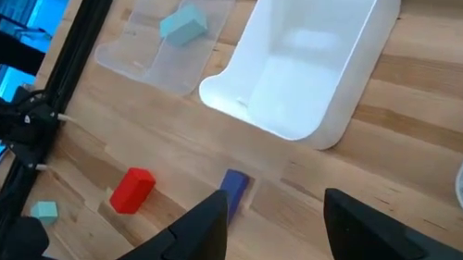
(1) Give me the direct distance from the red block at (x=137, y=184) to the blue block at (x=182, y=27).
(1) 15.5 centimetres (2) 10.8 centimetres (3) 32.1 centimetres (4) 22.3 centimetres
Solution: 4
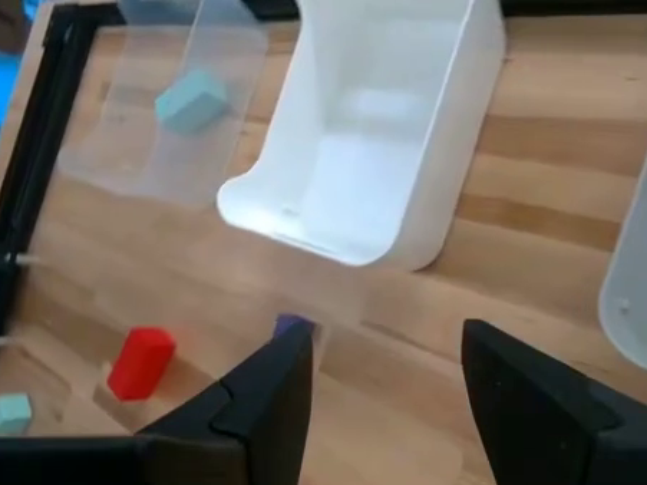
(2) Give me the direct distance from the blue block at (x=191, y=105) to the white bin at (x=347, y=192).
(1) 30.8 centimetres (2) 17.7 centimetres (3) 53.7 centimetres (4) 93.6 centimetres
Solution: 2
